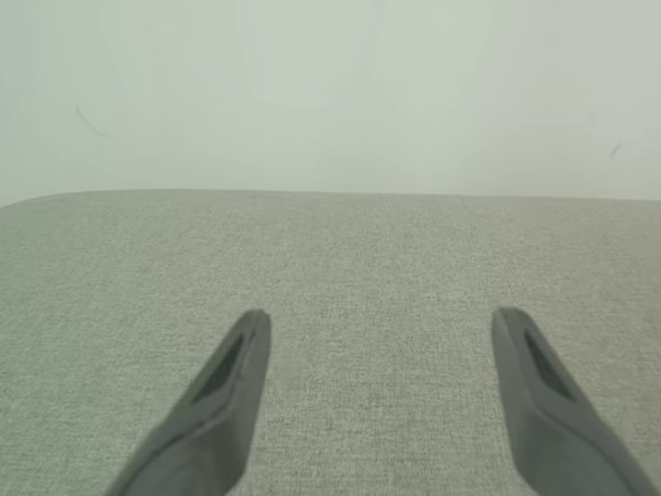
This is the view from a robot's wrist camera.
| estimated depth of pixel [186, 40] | 60.5 cm |
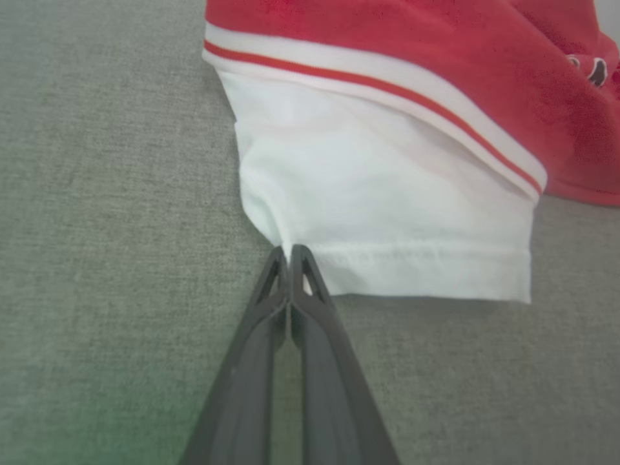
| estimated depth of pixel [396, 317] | 11.1 cm |
